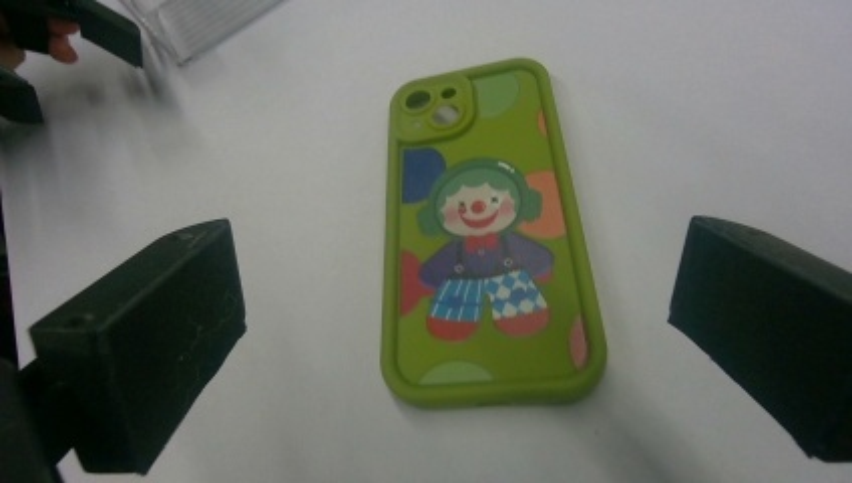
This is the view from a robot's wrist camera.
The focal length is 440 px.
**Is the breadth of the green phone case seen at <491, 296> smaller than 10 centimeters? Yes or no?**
yes

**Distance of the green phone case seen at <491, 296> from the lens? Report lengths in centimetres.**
15.5 centimeters

